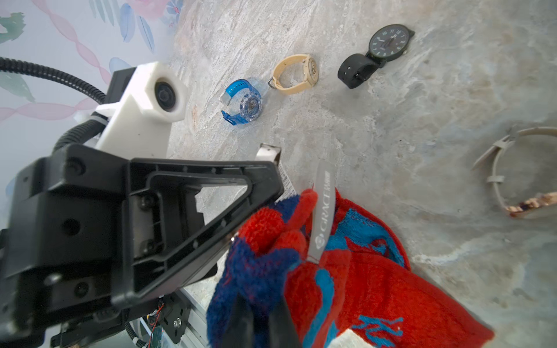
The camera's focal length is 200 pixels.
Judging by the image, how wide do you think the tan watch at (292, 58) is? Around 3.0 in, I'd say.
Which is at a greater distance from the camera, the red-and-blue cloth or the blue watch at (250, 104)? I think the blue watch.
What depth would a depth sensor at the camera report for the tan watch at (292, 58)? About 11.4 in from the camera.
